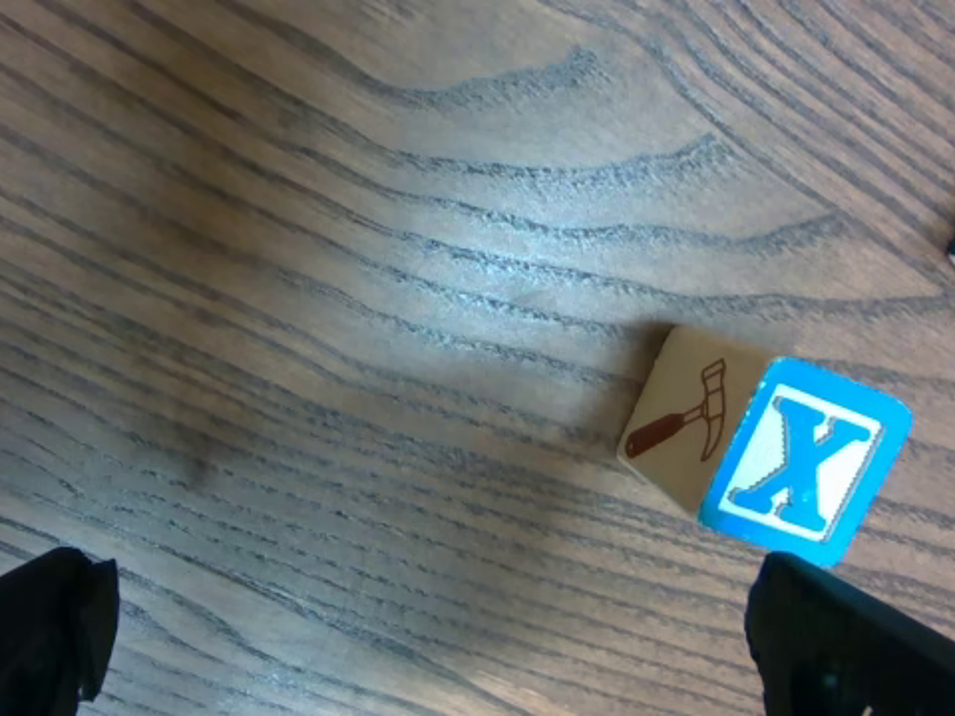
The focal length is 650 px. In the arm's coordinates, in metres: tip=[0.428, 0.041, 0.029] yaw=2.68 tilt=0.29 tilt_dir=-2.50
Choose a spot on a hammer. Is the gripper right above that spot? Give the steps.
Hammer: at (655, 434)
Going straight down, the gripper lands at: (379, 491)
Gap right in the image ≈ 0.052 m
Gap up in the image ≈ 0.014 m
Image right, in the arm's axes = (cos(yaw), sin(yaw)) = (cos(2.68), sin(2.68)) = (-0.895, 0.445)
Image up, in the arm's axes = (-sin(yaw), cos(yaw)) = (-0.445, -0.895)
Move = gap right * image right + gap up * image up = 0.052 * (-0.895, 0.445) + 0.014 * (-0.445, -0.895) = (-0.053, 0.011) m
Goal = tip + move = (0.428, 0.041) + (-0.053, 0.011) = (0.375, 0.052) m
Distance to move = sqrt((-0.053)^2 + 0.011^2) = 0.054 m
Lined up (within 0.02 m)? 0.054 >= 0.02, so no
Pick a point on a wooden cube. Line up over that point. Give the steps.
Wooden cube: at (761, 438)
Going straight down, the gripper lands at: (379, 491)
Gap right in the image ≈ 0.060 m
Gap up in the image ≈ 0.020 m
Image right, in the arm's axes = (cos(yaw), sin(yaw)) = (cos(2.68), sin(2.68)) = (-0.895, 0.445)
Image up, in the arm's axes = (-sin(yaw), cos(yaw)) = (-0.445, -0.895)
Move = gap right * image right + gap up * image up = 0.060 * (-0.895, 0.445) + 0.020 * (-0.445, -0.895) = (-0.063, 0.009) m
Goal = tip + move = (0.428, 0.041) + (-0.063, 0.009) = (0.365, 0.050) m
Distance to move = sqrt((-0.063)^2 + 0.009^2) = 0.064 m
Lined up before moving (within 0.02 m)? 0.064 >= 0.02, so no
